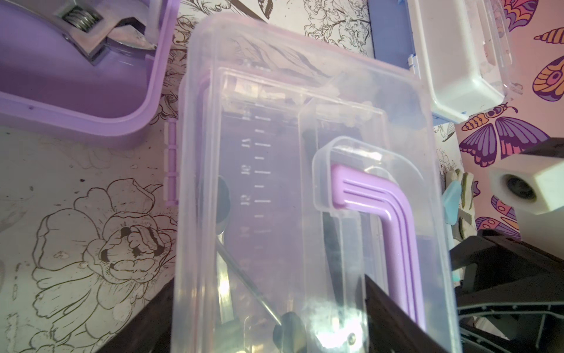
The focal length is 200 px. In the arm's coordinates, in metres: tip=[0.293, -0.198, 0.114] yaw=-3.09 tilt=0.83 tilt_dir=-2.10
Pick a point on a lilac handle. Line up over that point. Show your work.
Lilac handle: at (365, 193)
Going straight down, the gripper lands at: (213, 250)
Error right in the image ~ 0.029 m
Error up in the image ~ 0.041 m
Image right, in the arm's axes = (cos(yaw), sin(yaw)) = (cos(-3.09), sin(-3.09)) = (-0.999, -0.052)
Image up, in the arm's axes = (-sin(yaw), cos(yaw)) = (0.052, -0.999)
Move = error right * image right + error up * image up = 0.029 * (-0.999, -0.052) + 0.041 * (0.052, -0.999) = (-0.027, -0.042) m
New position = tip + move = (0.293, -0.198) + (-0.027, -0.042) = (0.266, -0.240) m
Distance to move = sqrt((-0.027)**2 + (-0.042)**2) = 0.050 m
Lined up already (within 0.02 m)? 0.050 >= 0.02, so no
